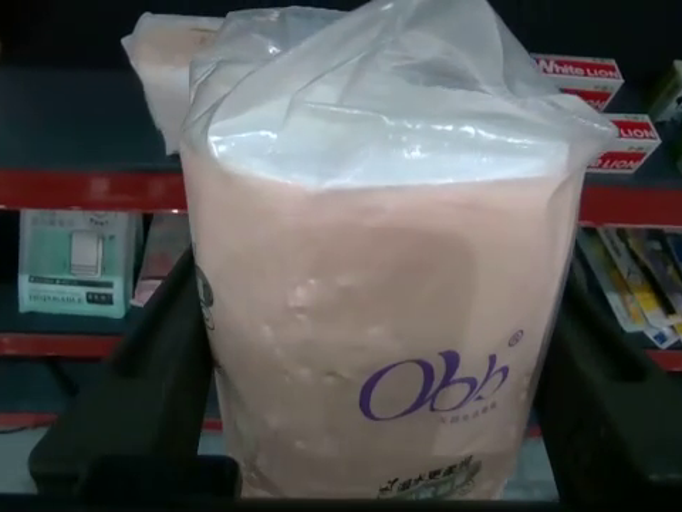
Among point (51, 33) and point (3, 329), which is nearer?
point (51, 33)

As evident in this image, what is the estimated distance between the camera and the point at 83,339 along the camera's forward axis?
77.9 centimetres

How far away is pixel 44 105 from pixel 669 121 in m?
0.646

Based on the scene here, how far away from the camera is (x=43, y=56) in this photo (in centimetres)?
50.2

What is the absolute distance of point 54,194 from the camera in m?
0.432

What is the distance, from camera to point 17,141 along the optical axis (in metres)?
0.435

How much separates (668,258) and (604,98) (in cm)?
59.0

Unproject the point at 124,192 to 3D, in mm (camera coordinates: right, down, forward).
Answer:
(-207, -59, 434)

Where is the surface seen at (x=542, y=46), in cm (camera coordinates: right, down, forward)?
(23.7, -25.0, 57.1)

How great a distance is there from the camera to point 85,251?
771mm

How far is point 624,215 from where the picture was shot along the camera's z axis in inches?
18.71

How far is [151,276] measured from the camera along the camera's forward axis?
798 millimetres

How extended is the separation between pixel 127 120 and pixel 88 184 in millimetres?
78

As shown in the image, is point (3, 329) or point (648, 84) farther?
point (3, 329)

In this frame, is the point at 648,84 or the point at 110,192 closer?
the point at 110,192

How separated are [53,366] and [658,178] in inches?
46.38

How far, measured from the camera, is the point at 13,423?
41.78 inches

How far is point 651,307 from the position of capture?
86.7 cm

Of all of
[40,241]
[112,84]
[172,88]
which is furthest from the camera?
[40,241]

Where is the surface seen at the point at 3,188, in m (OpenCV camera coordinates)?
(-0.319, -0.063, 0.427)

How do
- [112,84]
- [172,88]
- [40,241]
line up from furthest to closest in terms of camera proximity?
[40,241] → [112,84] → [172,88]

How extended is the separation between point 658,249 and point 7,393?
1.427m

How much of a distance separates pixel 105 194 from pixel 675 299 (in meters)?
0.953
